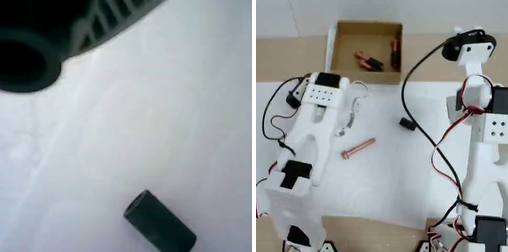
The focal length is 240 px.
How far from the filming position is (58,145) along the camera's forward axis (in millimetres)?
278

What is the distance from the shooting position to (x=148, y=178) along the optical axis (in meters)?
0.285

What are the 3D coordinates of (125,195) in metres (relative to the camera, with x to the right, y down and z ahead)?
(-0.001, 0.082, 0.284)

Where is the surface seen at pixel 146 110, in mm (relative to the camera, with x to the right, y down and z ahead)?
(24, -18, 282)

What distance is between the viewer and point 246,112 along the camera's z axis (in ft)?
0.944

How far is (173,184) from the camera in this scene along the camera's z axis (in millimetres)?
287

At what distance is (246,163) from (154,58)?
0.548 feet

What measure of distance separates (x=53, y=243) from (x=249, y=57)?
320 mm

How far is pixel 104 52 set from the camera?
0.276m

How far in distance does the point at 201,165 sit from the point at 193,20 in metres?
0.172

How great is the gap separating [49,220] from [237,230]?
0.740 ft

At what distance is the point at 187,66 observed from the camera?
0.282 m

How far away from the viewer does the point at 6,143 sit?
0.901ft

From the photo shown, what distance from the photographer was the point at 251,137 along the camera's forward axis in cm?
28.9

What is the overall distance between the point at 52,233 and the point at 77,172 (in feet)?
0.254

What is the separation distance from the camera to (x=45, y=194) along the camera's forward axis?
28.0cm

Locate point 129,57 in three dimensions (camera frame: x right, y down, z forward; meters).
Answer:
(0.005, -0.081, 0.278)

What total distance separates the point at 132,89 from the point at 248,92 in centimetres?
13.7
